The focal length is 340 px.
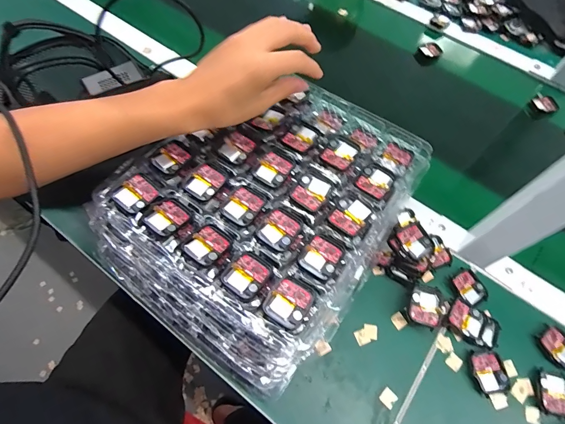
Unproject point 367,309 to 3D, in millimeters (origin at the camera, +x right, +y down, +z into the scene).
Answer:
(104, 120, 414)

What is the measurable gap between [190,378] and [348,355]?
2.559ft

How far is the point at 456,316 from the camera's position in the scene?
400 mm

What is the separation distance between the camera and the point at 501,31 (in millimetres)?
700

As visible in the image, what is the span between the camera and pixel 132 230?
1.138ft

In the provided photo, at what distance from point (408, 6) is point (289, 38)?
55.2cm

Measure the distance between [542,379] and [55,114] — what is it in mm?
583

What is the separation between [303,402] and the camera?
366 mm

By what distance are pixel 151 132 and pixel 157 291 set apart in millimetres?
169

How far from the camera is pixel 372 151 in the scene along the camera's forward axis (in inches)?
16.30

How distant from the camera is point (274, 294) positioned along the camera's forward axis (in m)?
0.307

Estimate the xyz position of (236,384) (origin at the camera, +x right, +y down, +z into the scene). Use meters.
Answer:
(-0.049, 0.184, 0.362)

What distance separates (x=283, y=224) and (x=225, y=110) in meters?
0.128

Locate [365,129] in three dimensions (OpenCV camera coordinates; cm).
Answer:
(10.4, -10.3, 42.4)

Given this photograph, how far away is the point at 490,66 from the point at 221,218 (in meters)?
0.635

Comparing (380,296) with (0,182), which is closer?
(0,182)

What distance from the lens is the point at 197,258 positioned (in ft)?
1.043

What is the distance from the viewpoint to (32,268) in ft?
3.532

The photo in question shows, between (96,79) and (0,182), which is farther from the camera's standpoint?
(96,79)

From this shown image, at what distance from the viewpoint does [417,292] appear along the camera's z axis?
402 millimetres

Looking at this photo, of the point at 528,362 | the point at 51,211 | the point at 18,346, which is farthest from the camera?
the point at 18,346

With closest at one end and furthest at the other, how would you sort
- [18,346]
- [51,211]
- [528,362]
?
[528,362]
[51,211]
[18,346]

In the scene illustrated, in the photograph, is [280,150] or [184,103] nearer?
[184,103]
